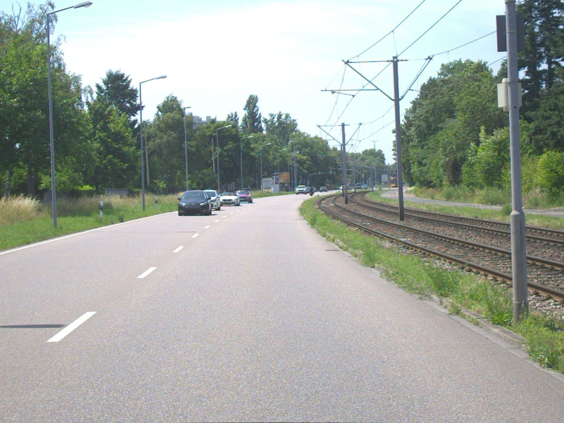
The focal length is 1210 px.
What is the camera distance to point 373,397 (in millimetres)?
8930

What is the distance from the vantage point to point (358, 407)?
8.50 m

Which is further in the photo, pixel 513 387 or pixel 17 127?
pixel 17 127

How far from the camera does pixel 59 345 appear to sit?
11711mm

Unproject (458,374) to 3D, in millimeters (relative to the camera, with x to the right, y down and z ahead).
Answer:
(1446, 1328, 9922)

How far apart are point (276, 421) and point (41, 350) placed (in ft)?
13.8

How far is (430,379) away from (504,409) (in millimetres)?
1271

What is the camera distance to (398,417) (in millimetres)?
8068

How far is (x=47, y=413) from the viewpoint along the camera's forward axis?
819 centimetres

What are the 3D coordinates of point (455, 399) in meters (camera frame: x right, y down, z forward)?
(1.26, 1.36, 8.79)

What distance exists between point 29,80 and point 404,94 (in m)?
21.4

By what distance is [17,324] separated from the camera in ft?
44.8

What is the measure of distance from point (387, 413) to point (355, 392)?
33.3 inches

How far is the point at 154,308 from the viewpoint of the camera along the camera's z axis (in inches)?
601

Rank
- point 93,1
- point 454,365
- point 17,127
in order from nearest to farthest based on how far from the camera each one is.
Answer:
point 454,365 → point 93,1 → point 17,127

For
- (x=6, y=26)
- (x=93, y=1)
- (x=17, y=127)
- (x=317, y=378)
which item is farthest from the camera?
(x=6, y=26)

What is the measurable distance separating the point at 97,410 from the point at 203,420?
0.85m

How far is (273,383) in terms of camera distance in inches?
374

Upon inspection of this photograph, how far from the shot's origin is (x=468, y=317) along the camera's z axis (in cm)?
1433

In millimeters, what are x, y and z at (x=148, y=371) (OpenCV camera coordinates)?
(-1109, 1317, 10028)

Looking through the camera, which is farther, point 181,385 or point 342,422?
point 181,385

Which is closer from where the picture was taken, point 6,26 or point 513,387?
point 513,387

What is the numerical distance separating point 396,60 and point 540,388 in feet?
151
